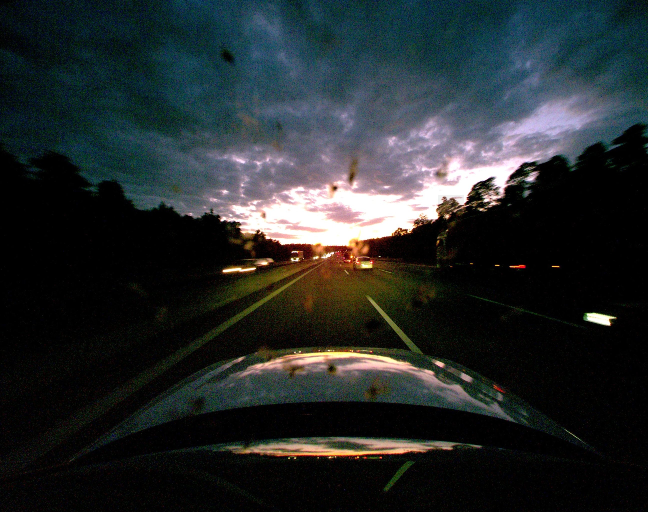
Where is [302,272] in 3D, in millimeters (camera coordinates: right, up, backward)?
(-2500, -1692, -23558)

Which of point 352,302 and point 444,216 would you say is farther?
point 444,216

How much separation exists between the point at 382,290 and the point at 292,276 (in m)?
9.31

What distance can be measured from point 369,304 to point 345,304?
0.76m

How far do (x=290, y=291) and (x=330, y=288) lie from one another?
192 cm

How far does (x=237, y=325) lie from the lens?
5.38 metres

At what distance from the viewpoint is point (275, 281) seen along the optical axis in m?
14.6

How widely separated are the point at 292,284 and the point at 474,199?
230 feet

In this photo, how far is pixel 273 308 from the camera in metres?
7.13

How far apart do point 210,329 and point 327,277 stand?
12367 millimetres

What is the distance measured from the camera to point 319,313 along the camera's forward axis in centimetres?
641

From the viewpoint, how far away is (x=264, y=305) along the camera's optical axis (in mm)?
7617

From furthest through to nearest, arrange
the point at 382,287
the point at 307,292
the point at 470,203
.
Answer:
1. the point at 470,203
2. the point at 382,287
3. the point at 307,292

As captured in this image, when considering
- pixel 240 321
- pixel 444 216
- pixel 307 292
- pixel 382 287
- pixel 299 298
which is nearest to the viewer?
pixel 240 321

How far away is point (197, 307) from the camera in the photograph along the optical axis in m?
6.39

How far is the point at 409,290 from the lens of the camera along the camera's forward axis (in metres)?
10.2

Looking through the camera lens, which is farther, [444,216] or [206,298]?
[444,216]

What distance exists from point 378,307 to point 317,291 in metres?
3.75

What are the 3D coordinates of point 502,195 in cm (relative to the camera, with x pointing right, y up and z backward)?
(4490, 1494, -6246)

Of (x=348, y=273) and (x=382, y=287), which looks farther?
(x=348, y=273)

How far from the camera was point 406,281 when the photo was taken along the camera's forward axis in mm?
14063

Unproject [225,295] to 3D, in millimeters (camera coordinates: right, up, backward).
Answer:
(-3397, -1348, -8017)

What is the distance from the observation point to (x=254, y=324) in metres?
5.47
